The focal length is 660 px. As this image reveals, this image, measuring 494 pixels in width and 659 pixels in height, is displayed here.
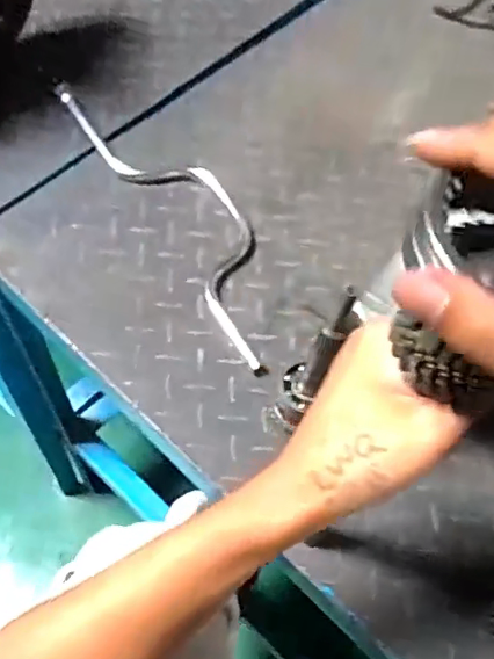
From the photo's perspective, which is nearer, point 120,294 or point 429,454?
point 429,454

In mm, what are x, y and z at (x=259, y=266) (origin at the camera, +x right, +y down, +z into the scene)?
(10, -54, 648)

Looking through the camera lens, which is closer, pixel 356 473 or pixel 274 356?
pixel 356 473

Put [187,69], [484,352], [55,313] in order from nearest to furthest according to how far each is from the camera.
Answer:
[484,352], [55,313], [187,69]

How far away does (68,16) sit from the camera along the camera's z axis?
816mm

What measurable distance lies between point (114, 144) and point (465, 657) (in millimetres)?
576

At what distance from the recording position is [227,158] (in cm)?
71.2

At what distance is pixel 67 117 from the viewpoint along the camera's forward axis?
728 millimetres

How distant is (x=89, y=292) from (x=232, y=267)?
0.135 m

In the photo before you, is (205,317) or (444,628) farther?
(205,317)

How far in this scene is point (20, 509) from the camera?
1166mm

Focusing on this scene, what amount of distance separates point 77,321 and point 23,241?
10.5 cm

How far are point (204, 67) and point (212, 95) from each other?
0.152ft

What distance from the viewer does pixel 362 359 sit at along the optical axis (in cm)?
31.1

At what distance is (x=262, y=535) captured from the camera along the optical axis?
307mm

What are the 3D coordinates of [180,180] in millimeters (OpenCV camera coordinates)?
(-68, -141, 698)

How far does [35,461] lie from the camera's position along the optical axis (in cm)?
117.6

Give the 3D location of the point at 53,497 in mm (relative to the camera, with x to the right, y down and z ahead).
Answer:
(-362, 313, 1180)

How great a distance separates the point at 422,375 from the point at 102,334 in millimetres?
377

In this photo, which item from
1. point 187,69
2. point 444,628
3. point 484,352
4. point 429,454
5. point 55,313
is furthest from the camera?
point 187,69

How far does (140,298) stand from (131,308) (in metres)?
0.013

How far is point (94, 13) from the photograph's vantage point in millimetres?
829

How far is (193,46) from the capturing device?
0.803 meters
